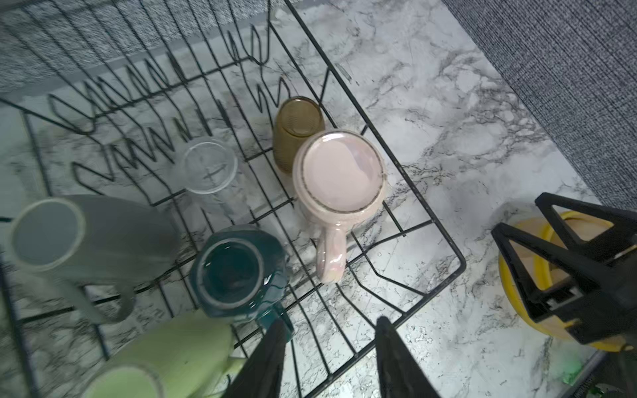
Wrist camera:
viewer distance to the point at (85,165) = 11.7 inches.
viewer distance to the point at (223,168) = 8.7 inches.
viewer distance to the point at (499,85) = 16.7 inches.
viewer distance to the point at (508,96) = 16.5 inches.
viewer distance to the point at (463,15) = 19.8 inches.
viewer distance to the point at (129,284) = 8.6 inches.
the point at (215,342) distance from viewpoint = 8.2 inches.
straight-line distance the point at (215,342) to the point at (463,15) = 28.6 inches.
